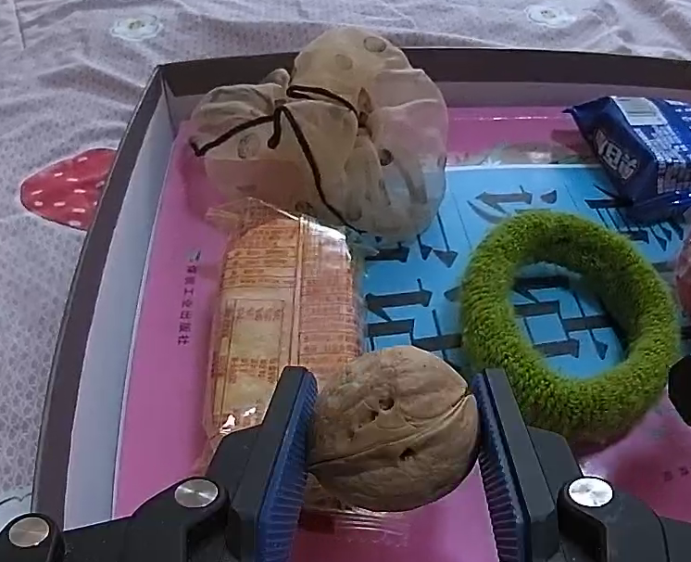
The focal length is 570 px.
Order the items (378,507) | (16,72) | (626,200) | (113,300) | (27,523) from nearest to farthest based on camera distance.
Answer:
(27,523)
(378,507)
(113,300)
(626,200)
(16,72)

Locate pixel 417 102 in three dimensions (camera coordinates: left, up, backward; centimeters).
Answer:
(-2.6, 6.7, -20.7)

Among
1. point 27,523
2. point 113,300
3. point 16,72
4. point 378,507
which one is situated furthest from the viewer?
point 16,72

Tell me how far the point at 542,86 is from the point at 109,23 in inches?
10.82

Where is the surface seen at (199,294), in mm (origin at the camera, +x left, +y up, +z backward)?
(49, -5, -190)

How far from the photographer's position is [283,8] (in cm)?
33.6

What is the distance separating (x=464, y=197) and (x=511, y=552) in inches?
6.40

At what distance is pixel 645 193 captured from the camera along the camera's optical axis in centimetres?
20.8

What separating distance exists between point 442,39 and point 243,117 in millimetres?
142

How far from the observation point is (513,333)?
0.501 feet

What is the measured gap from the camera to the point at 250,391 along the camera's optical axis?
0.14m

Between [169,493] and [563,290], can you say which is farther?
[563,290]

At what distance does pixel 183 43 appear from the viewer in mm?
306

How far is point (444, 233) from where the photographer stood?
0.21 metres

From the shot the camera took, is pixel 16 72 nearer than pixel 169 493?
No

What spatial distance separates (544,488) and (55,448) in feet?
0.37

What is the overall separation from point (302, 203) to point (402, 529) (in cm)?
10.8

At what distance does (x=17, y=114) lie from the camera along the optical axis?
0.27 meters

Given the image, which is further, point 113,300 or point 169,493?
point 113,300

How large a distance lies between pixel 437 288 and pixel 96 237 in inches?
4.49

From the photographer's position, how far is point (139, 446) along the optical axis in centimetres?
15.1

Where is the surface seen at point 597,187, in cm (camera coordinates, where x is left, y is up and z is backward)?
(-10.7, 3.9, -22.5)

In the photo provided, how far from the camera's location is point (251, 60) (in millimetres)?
242
